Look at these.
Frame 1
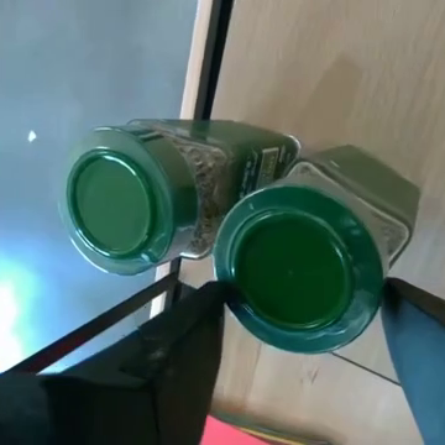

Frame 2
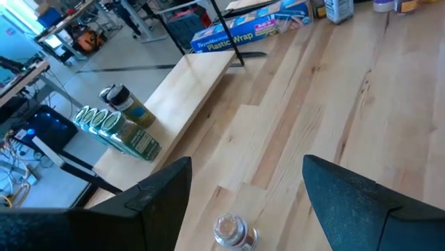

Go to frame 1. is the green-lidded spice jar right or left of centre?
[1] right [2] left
[1] right
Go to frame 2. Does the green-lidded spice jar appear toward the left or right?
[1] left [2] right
[1] left
